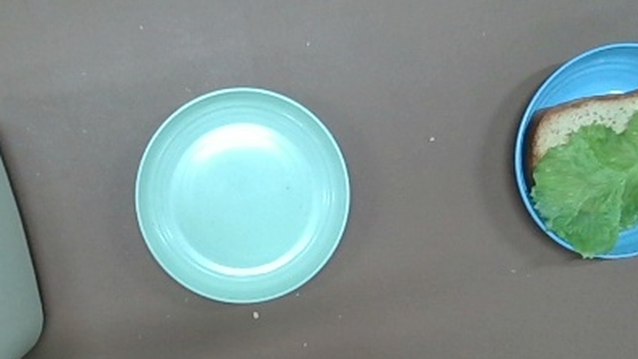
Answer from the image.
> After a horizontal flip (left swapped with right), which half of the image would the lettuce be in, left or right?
left
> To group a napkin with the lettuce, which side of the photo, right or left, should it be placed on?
right
